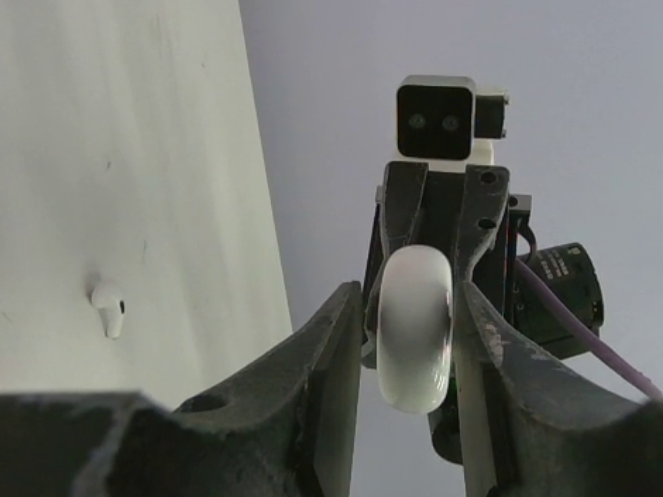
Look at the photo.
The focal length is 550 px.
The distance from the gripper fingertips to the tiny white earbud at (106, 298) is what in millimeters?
about 201 millimetres

